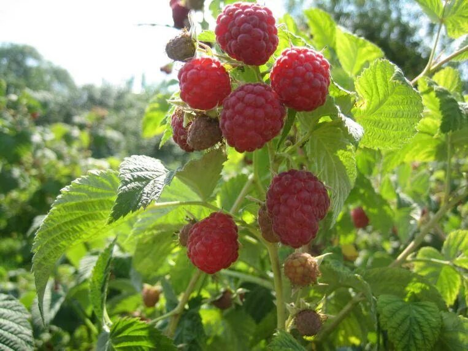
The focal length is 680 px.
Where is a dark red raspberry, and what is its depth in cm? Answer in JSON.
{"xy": [297, 206], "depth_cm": 21.6}
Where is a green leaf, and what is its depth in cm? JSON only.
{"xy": [72, 222], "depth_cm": 24.5}
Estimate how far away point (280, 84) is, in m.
0.224
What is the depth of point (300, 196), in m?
0.218
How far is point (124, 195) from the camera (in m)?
0.217
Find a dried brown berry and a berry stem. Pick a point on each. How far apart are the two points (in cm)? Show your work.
Dried brown berry: pixel (266, 226), depth ≈ 23.0 cm
Berry stem: pixel (277, 285), depth ≈ 23.8 cm
Difference across the image ≈ 2.2 cm
Depth difference = 23.8 - 23.0 = 0.8 cm
Straight-line distance = √(difference across the image² + depth difference²) = √(2.2² + 0.8²) = 2.3 cm
